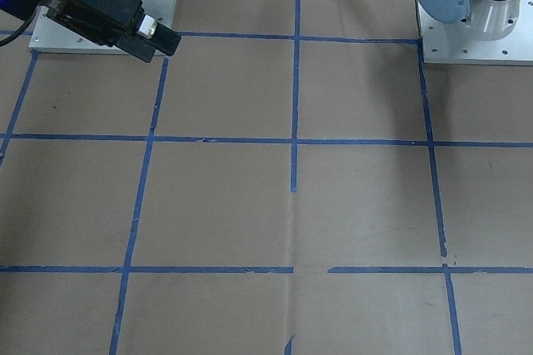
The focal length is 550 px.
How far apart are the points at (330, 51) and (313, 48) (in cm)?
3.3
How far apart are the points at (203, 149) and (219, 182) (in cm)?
7.4
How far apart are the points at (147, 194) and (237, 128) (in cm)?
19.2
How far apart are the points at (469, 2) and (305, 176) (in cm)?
39.0
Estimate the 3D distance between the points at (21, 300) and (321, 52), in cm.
66.4
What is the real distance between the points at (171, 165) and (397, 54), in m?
0.479
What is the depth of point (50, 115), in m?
0.977
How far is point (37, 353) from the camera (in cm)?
77.3
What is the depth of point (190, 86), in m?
1.022
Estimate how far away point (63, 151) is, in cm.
93.9
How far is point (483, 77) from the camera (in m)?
1.066
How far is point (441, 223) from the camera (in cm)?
90.7
